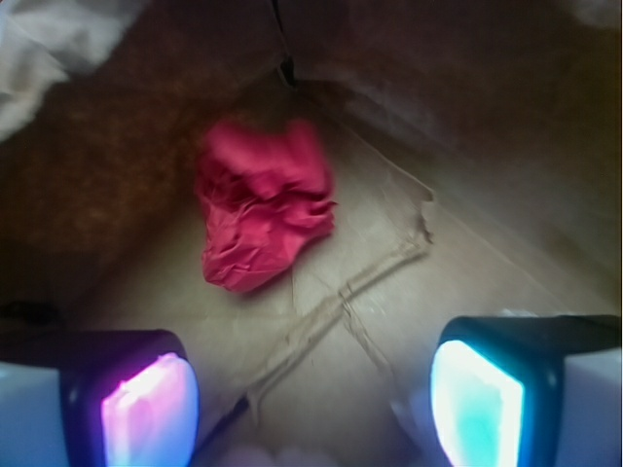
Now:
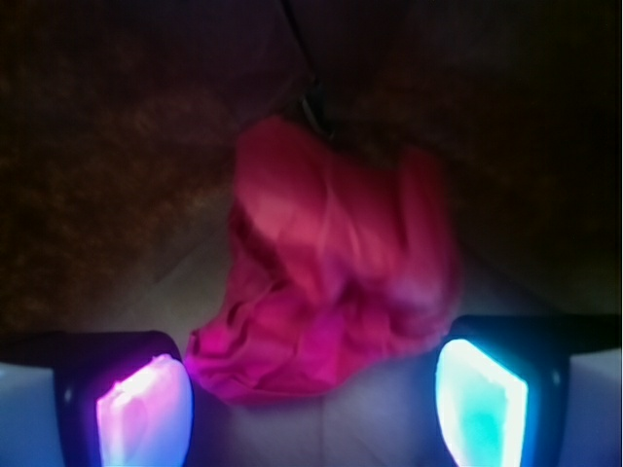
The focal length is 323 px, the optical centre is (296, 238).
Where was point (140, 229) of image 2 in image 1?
[167, 158]
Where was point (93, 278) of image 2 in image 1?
[137, 193]
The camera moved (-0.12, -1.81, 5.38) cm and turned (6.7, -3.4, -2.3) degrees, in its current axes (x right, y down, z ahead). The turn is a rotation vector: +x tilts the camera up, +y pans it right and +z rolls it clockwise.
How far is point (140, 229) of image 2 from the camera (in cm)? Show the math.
Same point in image 1: (167, 158)
Lens distortion: small
Corrected for the turn = (167, 158) rotated by (-6.7, 3.4, 2.3) degrees = (194, 194)
Disparity in x = 194 − 140 = 54 px
Pixels from centre = 194 − 296 = -102 px
Depth = (focal length × move right − pixels from centre × move ahead) ÷ disparity = (323 × (-0.12) − (-102) × 5.38) ÷ 54 = (-38.76 − (-548.76)) ÷ 54 = 510 ÷ 54 = 9.4 cm
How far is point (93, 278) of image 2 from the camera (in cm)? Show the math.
Same point in image 1: (137, 193)
Lens distortion: small
Corrected for the turn = (137, 193) rotated by (-6.7, 3.4, 2.3) degrees = (163, 226)
Disparity in x = 163 − 93 = 70 px
Pixels from centre = 163 − 296 = -133 px
Depth = (focal length × move right − pixels from centre × move ahead) ÷ disparity = (323 × (-0.12) − (-133) × 5.38) ÷ 70 = (-38.76 − (-715.54)) ÷ 70 = 676.78 ÷ 70 = 9.7 cm
